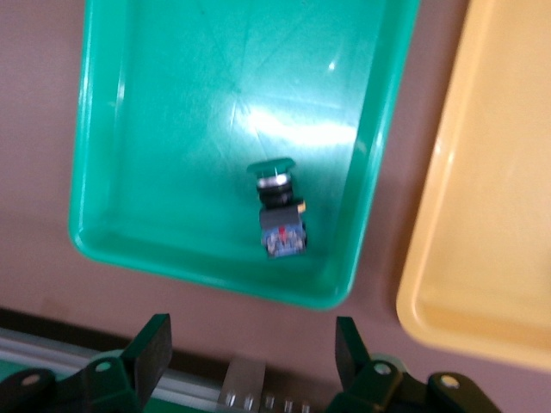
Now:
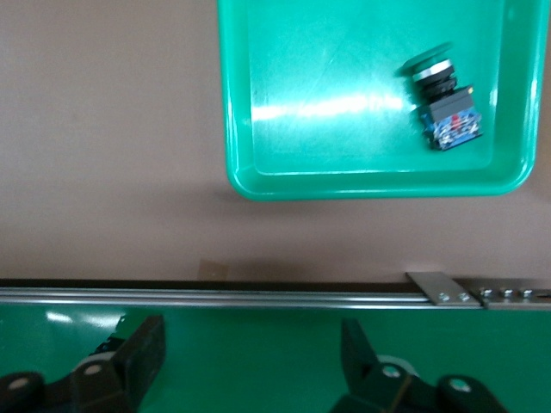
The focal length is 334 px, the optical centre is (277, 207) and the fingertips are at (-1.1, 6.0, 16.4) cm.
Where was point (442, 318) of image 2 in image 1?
out of view
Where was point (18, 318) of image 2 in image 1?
out of view
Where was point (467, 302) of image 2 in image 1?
[248, 410]
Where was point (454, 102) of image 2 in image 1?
[283, 216]
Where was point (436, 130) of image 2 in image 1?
[264, 236]
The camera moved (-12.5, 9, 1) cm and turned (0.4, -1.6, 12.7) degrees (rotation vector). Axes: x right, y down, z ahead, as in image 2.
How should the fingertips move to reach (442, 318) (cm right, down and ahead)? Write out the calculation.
In image 1: out of view, so can't triangulate
Depth: about 24.8 cm
Right of the camera = (x - centre x) * depth / focal length = (442 - 277) * 24.8 / 334 = 12.3 cm
Down from the camera = (y - centre y) * depth / focal length = (318 - 207) * 24.8 / 334 = 8.2 cm
Offset = (right, down, depth) - fingertips = (12.3, 8.2, 24.8) - (-1.1, 6.0, 16.4) = (13.4, 2.2, 8.4) cm
Between the fingers? no
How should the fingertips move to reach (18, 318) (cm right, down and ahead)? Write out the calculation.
In image 1: out of view, so can't triangulate
Depth: about 28.0 cm
Right of the camera: about -22.0 cm
Down from the camera: about 9.4 cm
Offset = (right, down, depth) - fingertips = (-22.0, 9.4, 28.0) - (-1.1, 6.0, 16.4) = (-20.9, 3.4, 11.6) cm
Between the fingers? no
